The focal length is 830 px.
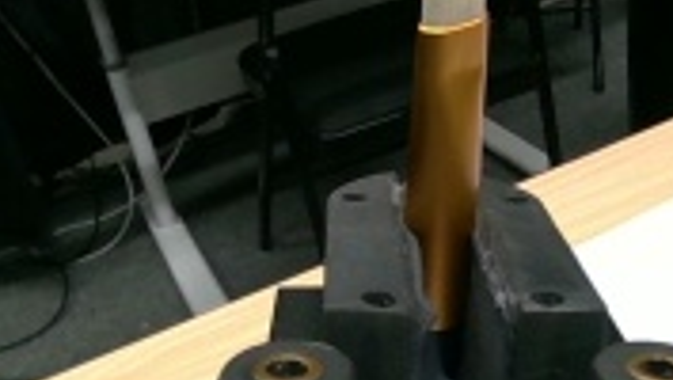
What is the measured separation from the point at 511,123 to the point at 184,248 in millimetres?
830

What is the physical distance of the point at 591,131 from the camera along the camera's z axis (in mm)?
1874

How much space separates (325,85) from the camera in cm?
125.8

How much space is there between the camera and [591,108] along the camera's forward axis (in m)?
1.966

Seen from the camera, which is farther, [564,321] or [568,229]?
[568,229]

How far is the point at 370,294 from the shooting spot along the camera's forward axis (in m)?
0.084

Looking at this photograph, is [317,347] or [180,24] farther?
[180,24]

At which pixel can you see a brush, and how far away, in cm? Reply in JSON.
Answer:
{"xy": [442, 115], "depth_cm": 9.6}

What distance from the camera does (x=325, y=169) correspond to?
120.4 cm

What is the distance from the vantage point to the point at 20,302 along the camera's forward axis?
66.68 inches

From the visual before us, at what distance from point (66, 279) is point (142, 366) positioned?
138.4 cm

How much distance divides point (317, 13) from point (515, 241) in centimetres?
164.0

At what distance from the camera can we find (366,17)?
1.469 metres

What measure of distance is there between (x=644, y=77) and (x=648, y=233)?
3.356 ft

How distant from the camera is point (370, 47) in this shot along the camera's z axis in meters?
1.352

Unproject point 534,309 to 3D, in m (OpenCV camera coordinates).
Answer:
(0.020, 0.012, 0.080)

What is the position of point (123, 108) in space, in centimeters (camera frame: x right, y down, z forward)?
(-39.8, -15.1, 158.7)

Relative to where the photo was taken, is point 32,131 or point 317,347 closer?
point 317,347
